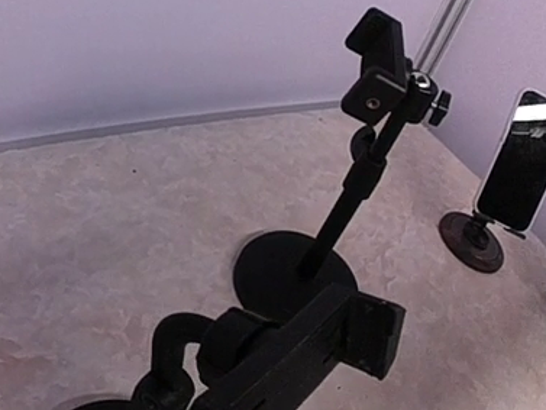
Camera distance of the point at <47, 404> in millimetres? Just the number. 289
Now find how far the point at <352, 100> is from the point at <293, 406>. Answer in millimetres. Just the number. 188
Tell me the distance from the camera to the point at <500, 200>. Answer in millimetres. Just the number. 523
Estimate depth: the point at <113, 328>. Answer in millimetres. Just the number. 350
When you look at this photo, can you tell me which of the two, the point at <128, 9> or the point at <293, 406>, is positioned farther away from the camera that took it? point at <128, 9>
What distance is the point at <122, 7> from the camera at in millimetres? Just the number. 449
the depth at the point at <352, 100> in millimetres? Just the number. 281
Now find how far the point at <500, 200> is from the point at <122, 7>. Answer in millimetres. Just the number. 437
